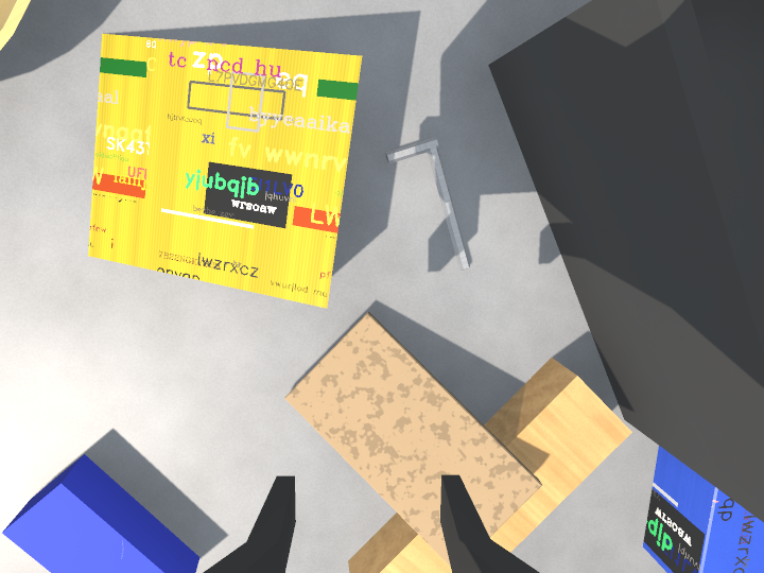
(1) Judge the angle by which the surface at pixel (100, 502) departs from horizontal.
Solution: 90 deg
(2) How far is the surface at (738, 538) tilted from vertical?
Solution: 90 deg
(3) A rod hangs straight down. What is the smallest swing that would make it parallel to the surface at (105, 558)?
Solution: 90 deg
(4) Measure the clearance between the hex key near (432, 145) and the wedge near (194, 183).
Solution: 0.02 m
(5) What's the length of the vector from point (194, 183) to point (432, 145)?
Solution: 0.09 m
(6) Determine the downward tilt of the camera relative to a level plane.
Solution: 76 deg
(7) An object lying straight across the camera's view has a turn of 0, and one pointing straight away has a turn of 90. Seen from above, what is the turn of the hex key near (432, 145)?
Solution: 73 deg
